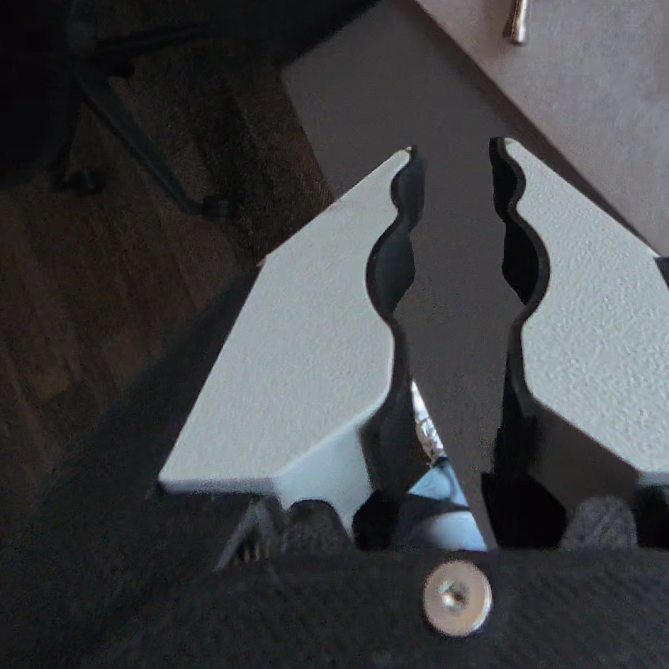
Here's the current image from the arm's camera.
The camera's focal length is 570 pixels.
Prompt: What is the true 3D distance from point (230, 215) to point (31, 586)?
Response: ~1.2 metres.

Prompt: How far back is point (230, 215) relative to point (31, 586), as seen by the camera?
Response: ~1.2 metres.

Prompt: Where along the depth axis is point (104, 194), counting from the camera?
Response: ~1.4 metres.

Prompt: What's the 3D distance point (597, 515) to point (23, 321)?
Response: ~1.8 metres.

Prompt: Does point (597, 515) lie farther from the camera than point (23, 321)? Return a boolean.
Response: False

